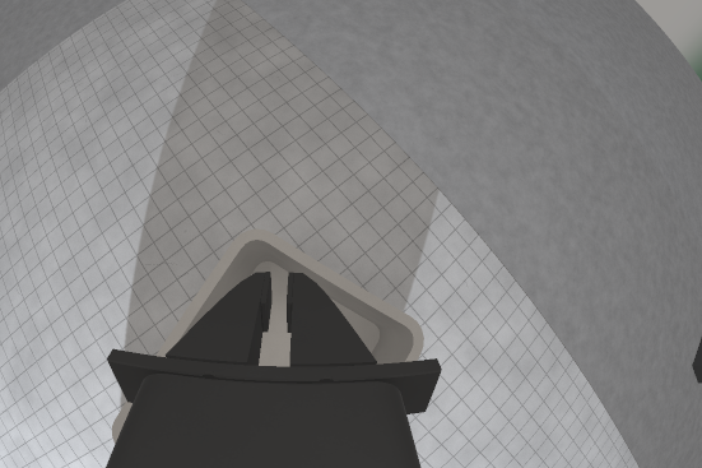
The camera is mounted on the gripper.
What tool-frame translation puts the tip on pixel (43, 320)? 8.9 inches left, 3.7 inches down, 2.1 inches forward
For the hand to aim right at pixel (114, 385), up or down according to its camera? Down
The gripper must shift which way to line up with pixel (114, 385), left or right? Left
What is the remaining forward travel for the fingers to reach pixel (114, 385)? Around 1.0 inches
